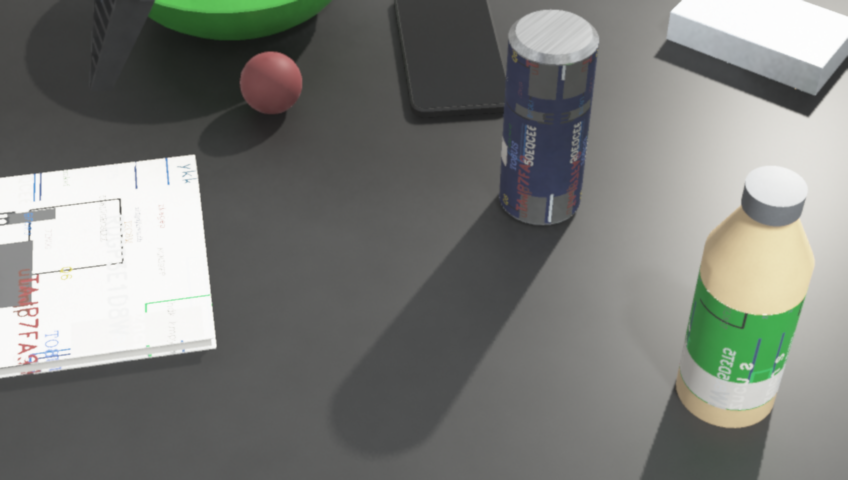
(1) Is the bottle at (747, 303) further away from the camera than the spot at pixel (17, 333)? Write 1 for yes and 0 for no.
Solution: 0
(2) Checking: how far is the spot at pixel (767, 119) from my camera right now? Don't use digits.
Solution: Ninety-three centimetres
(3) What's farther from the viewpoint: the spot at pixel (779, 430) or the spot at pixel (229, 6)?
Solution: The spot at pixel (229, 6)
